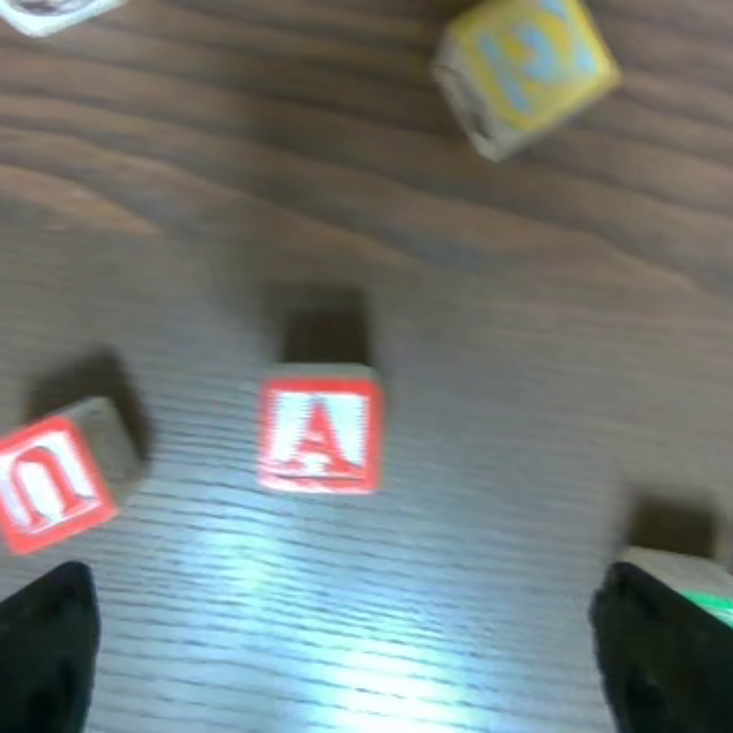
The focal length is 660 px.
**Question:** Of the two upright gridlines in a rule-of-thirds overlay, which one, left or right, is more distant from the block at <53, 471>?
**Answer:** right

**Question:** With x counting up from the image's left edge, would assigning the block at <53, 471>'s x to the cube at <320, 398> by mistake give an x that is too large or too small?
**Answer:** too small

